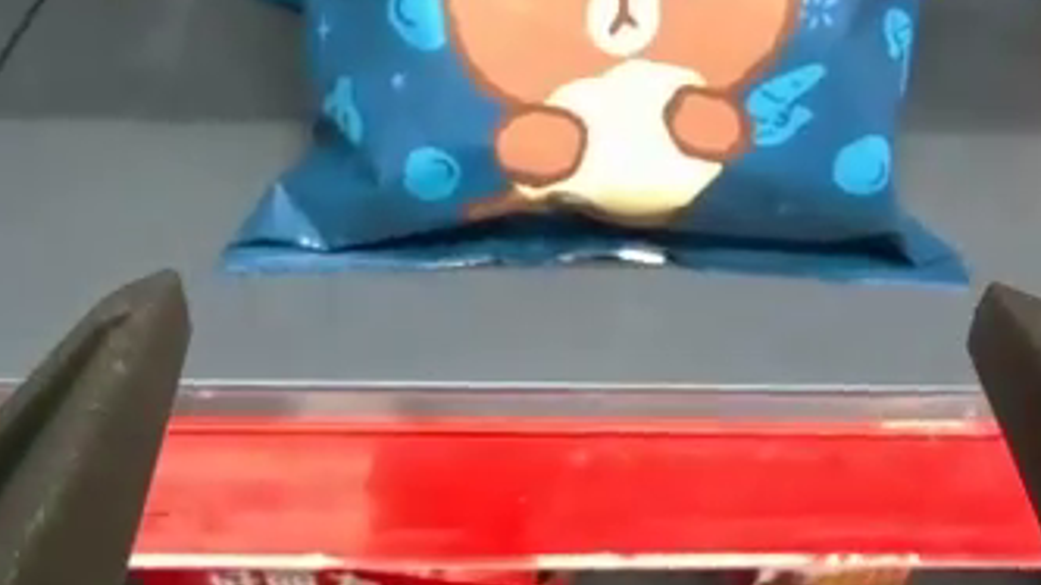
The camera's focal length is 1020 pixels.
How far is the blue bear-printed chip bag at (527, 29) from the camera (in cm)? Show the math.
Real span ≈ 16.1 cm
Edges: (307, 29), (914, 29)
Span in the image = 914 − 307 = 607 px
Distance from the camera = focal length × real span / span in the image = 1020 × 16.1 / 607 = 27.1 cm
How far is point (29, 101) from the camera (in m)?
0.347
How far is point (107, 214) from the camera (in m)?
0.303
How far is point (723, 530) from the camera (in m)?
0.270
